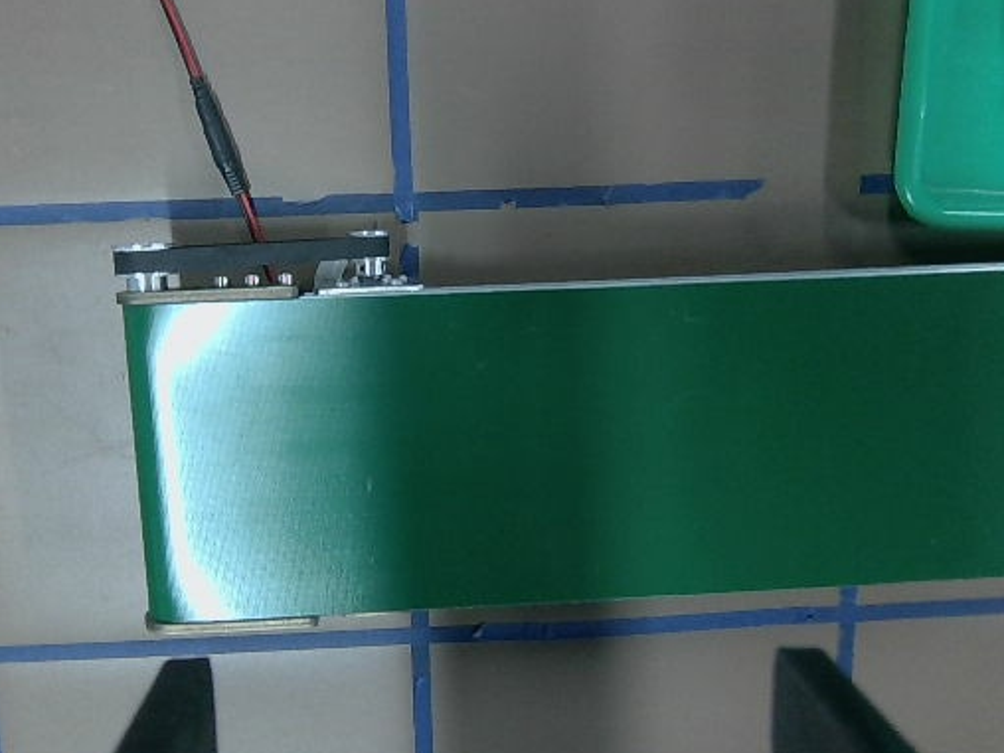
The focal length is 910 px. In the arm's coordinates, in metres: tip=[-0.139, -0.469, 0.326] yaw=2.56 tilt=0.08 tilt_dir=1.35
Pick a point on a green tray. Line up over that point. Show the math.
Green tray: pixel (969, 137)
Where the gripper would land: (425, 366)
Error right in the image ≈ 0.286 m
Error up in the image ≈ 0.102 m
Image right, in the arm's axes = (cos(yaw), sin(yaw)) = (cos(2.56), sin(2.56)) = (-0.836, 0.549)
Image up, in the arm's axes = (-sin(yaw), cos(yaw)) = (-0.549, -0.836)
Move = error right · image right + error up · image up = 0.286 · (-0.836, 0.549) + 0.102 · (-0.549, -0.836) = (-0.295, 0.072) m
Goal = tip + move = (-0.139, -0.469) + (-0.295, 0.072) = (-0.434, -0.397) m
Distance to move = √((-0.295)² + 0.072²) = 0.304 m
Lined up to begin with (within 0.02 m)? 0.304 ≥ 0.02, so no
